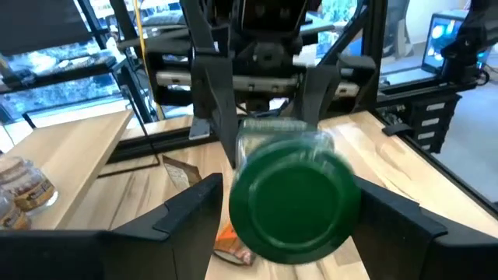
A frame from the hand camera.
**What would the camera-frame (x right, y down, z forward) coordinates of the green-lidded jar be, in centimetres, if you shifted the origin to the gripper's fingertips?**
(0.4, 0.2, -2.6)

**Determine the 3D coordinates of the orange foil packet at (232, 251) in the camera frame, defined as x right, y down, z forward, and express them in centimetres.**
(-2.6, 14.9, 34.4)

